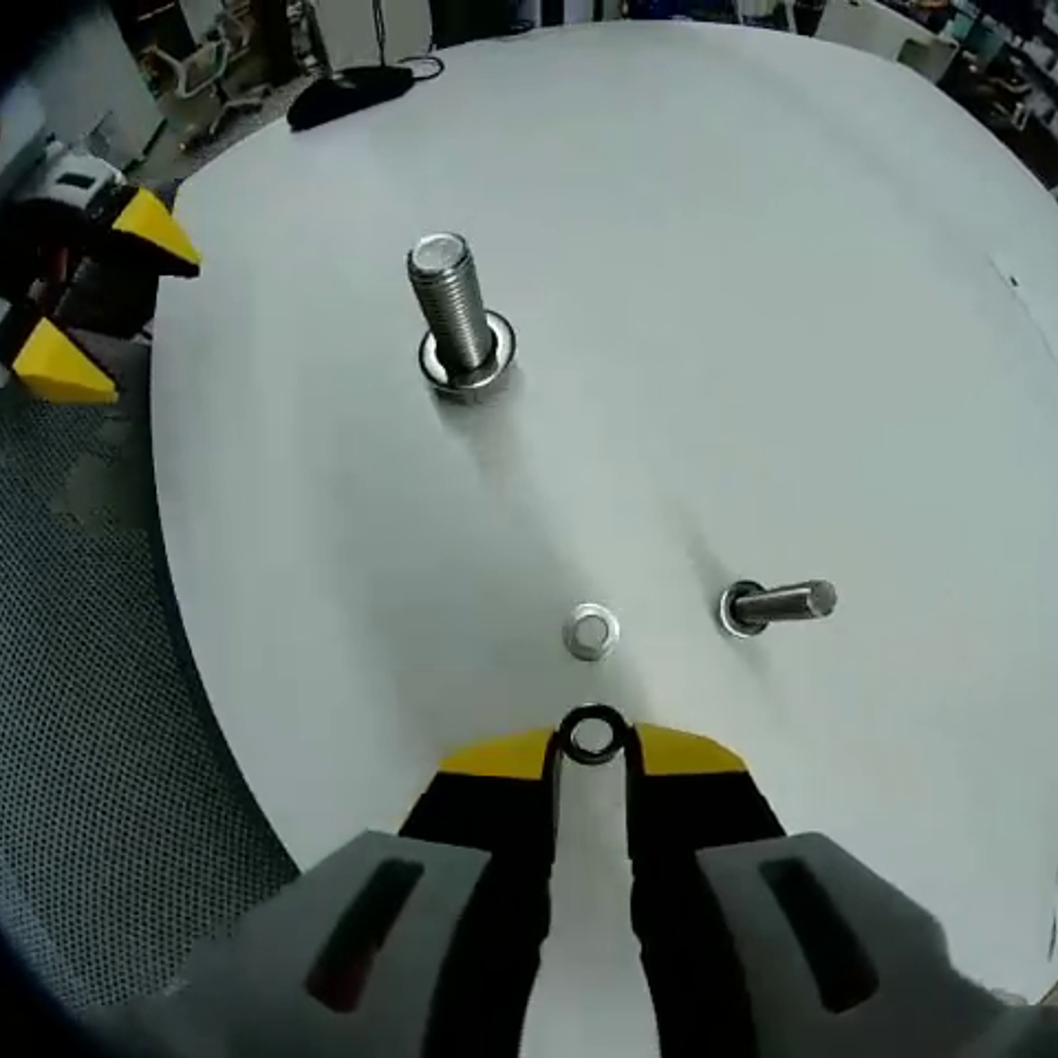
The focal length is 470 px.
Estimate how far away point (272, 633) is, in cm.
15.4
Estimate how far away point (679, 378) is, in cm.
17.7
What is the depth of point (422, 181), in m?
0.206
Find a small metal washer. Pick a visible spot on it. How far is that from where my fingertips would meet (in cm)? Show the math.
Where the fingertips would meet: at (609, 713), depth ≈ 12.8 cm
Small metal washer: at (591, 629), depth ≈ 15.7 cm
Forward = object depth − fingertip depth = 15.7 − 12.8 = 2.9 cm
Right of the fingertips ≈ -0.4 cm
Down from the fingertips ≈ -1.9 cm
Distance = √(forward² + right² + down²) = √(2.9² + (-0.4)² + (-1.9)²) = 3.5 cm
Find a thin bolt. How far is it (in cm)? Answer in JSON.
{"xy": [439, 263], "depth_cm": 11.1}
